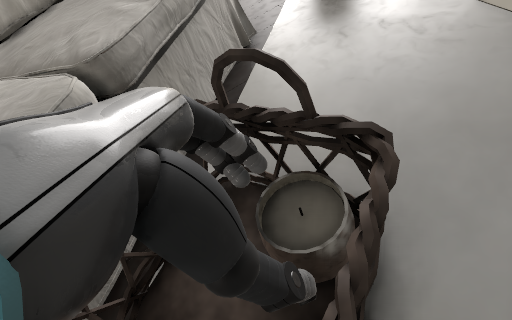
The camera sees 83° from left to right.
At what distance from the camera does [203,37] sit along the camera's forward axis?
1101 mm

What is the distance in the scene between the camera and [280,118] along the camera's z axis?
0.631ft

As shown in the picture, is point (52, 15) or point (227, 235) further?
point (52, 15)

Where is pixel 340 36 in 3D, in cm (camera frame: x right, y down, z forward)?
(12.4, -18.2, 42.3)

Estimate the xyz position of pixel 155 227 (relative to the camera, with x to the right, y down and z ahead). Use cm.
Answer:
(-2.9, 1.9, 8.2)

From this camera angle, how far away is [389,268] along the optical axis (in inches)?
8.32

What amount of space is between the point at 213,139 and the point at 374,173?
0.088m

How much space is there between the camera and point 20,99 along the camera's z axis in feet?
2.041

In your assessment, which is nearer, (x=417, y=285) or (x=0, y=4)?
(x=417, y=285)

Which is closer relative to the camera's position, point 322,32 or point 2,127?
point 2,127

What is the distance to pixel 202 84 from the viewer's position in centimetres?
110.6

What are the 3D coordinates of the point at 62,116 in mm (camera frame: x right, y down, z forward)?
(-50, -11, 74)

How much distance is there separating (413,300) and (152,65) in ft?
2.972

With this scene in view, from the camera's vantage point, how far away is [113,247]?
6.8 centimetres

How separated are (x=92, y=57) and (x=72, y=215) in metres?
0.785

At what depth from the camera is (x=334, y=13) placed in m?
0.470

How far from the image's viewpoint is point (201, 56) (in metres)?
1.094

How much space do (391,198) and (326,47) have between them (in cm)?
26.0

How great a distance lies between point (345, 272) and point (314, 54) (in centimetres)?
35.8

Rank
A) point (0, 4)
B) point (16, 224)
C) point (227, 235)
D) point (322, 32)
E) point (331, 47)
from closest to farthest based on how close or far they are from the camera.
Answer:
point (16, 224) → point (227, 235) → point (331, 47) → point (322, 32) → point (0, 4)

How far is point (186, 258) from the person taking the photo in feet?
0.290

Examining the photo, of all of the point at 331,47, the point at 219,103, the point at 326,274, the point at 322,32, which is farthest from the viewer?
the point at 322,32

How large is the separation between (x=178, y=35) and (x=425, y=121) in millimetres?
914
